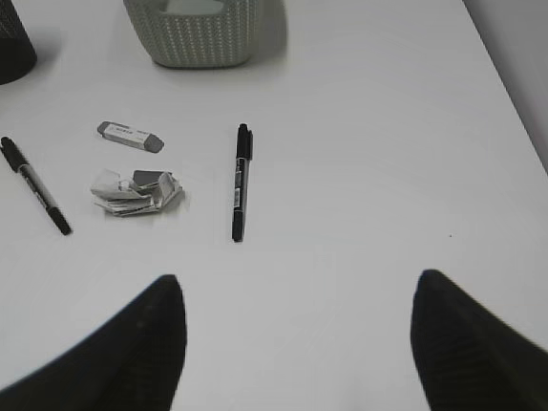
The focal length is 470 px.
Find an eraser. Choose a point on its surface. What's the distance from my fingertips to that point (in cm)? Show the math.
Where the fingertips would meet: at (301, 310), depth ~ 12.1 cm
Eraser: at (123, 134), depth ~ 45.6 cm
Ahead = object depth - fingertip depth = 45.6 - 12.1 = 33.5 cm
Right of the fingertips ~ -17.6 cm
Down from the fingertips ~ -10.0 cm
Straight-line distance = sqrt(ahead**2 + right**2 + down**2) = sqrt(33.5**2 + (-17.6)**2 + (-10.0)**2) = 39.1 cm
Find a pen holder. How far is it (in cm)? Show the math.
Position in the image: (184, 33)
Edges: (137, 34), (258, 34)
Size in the image = 258 - 137 = 121 px
Physical size ~ 12.7 cm
Distance from the camera = focal length * physical size / size in the image = 470 * 12.7 / 121 = 49.3 cm
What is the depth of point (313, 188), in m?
0.434
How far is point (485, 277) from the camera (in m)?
0.382
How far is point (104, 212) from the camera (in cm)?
41.1
